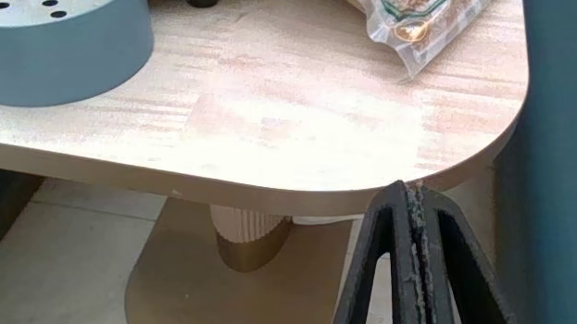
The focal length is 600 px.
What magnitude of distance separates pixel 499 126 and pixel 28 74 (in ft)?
0.821

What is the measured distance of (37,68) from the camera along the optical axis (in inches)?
12.64

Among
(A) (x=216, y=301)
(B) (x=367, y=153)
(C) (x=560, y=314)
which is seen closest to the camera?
(B) (x=367, y=153)

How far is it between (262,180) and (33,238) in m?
0.999

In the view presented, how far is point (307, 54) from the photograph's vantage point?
37.5 cm

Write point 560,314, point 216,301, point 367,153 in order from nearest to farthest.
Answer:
point 367,153 → point 560,314 → point 216,301

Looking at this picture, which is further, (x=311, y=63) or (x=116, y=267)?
(x=116, y=267)

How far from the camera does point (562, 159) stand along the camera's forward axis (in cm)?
74.9

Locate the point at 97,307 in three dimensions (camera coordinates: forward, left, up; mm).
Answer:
(1054, 330, -256)

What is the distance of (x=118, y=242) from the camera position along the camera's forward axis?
1157mm

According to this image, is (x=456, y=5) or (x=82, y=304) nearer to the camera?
(x=456, y=5)

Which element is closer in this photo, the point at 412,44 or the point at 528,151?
the point at 412,44

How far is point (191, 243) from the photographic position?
1.137 m

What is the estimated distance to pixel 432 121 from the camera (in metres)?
0.329

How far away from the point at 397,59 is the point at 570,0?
81.2cm

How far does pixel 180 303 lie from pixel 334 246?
0.972 feet

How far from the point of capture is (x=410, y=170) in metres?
0.300

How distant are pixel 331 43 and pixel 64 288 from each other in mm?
873

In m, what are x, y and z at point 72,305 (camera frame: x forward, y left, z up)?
(1.059, 0.374, -0.253)

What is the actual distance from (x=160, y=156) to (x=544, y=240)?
1.730 feet

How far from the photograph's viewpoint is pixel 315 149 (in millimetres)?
313

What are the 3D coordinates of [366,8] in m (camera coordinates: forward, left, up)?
(0.363, -0.048, 0.091)

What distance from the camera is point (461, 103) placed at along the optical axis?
0.341 m
